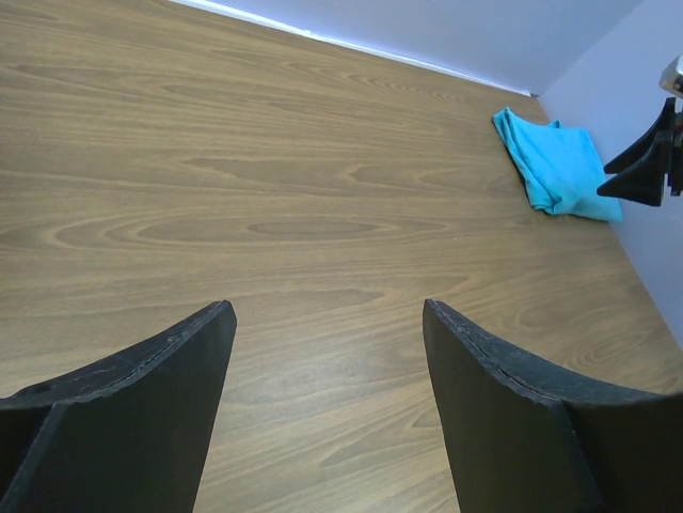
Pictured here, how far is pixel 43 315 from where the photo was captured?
0.284 m

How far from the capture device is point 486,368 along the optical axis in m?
0.086

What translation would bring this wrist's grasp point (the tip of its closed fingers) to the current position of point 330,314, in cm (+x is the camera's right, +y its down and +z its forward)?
(-0.8, 3.3, 24.5)

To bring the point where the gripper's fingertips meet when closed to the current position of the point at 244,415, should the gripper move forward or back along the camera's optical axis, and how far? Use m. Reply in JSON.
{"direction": "forward", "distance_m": 0.168}

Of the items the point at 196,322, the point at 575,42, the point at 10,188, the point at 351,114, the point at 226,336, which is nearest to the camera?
the point at 196,322

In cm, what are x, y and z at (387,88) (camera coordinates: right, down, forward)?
(6.4, -25.9, 61.9)

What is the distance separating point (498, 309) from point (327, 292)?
9.25 inches

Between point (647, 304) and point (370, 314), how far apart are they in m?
0.563

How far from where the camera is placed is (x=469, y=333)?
0.106 metres

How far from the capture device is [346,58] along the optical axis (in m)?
0.603

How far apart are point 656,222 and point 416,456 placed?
2.121 ft

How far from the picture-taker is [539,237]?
2.065ft

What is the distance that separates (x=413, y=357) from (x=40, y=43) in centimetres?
45.7

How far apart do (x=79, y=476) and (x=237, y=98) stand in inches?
18.09

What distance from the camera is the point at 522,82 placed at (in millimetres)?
848

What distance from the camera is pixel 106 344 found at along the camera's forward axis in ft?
0.968

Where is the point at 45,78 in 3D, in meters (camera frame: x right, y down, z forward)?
(-0.264, -0.162, 0.364)

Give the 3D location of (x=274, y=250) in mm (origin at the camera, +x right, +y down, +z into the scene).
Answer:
(-66, -11, 397)

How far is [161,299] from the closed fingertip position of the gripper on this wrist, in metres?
0.225

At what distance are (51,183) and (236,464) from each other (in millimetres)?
260

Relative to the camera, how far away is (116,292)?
0.314 meters

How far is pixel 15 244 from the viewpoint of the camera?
296 millimetres

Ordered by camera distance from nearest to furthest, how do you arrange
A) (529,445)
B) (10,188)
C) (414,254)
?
(529,445)
(10,188)
(414,254)

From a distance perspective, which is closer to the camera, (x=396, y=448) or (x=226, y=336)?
(x=226, y=336)

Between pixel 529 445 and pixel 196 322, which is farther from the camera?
pixel 196 322

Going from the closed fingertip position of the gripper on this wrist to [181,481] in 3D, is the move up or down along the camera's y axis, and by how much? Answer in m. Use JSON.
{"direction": "down", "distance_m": 0.039}

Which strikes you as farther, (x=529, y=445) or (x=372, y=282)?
(x=372, y=282)
